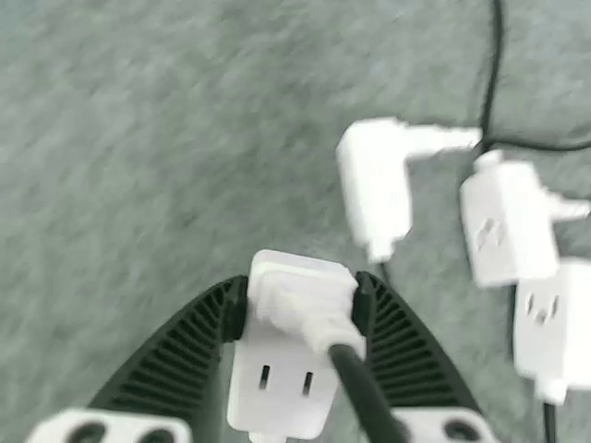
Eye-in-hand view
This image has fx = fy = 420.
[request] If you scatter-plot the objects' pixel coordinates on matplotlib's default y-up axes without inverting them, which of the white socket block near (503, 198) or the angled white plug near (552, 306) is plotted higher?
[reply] the angled white plug
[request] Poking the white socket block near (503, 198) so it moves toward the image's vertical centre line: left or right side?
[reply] right
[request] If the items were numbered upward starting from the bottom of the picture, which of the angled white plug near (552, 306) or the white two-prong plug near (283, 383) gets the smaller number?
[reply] the white two-prong plug
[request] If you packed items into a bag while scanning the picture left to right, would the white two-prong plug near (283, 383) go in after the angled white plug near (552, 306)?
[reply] no
